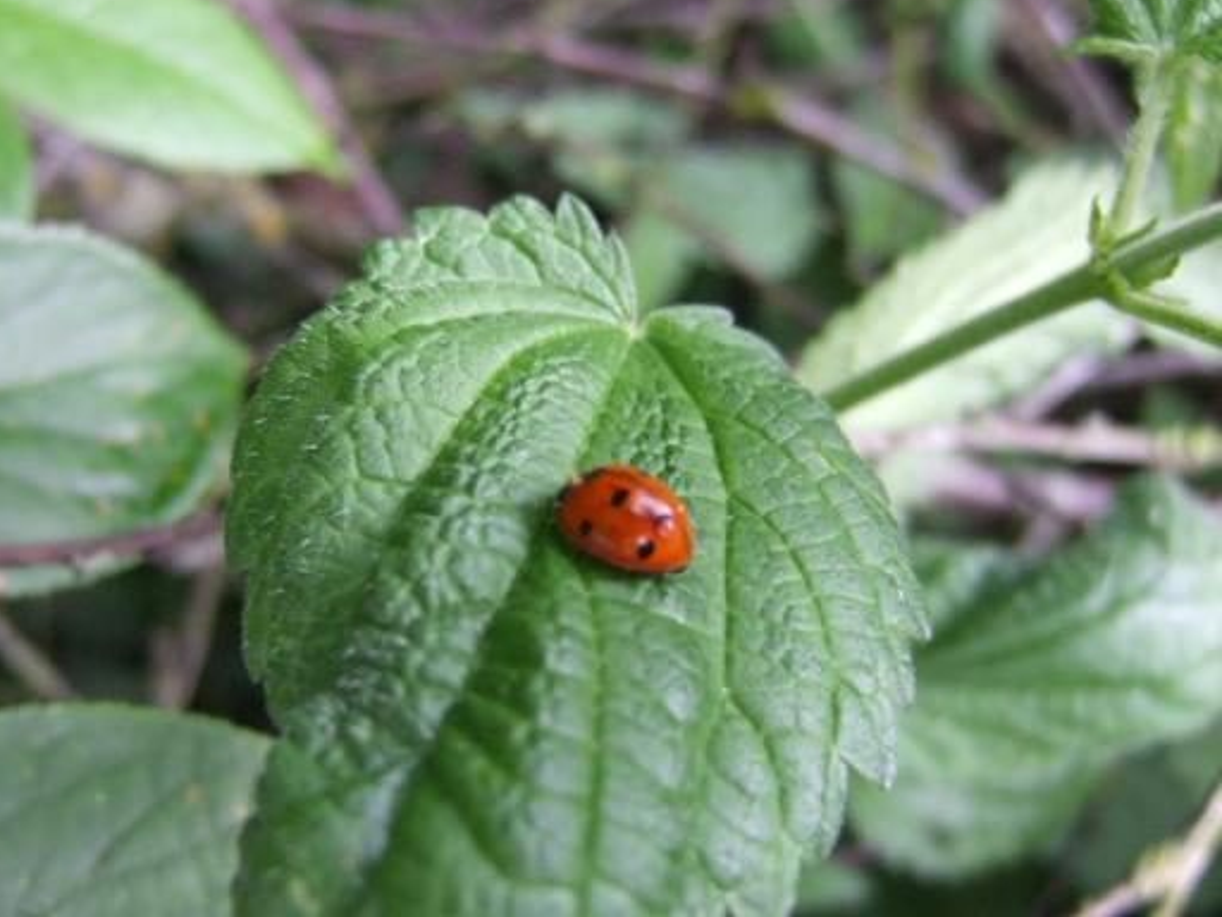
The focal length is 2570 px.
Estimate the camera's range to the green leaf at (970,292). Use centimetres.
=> Roughly 15.7 cm.
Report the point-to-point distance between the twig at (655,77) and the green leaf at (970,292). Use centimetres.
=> Roughly 6.8 cm.
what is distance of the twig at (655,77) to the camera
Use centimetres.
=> Roughly 22.0 cm.
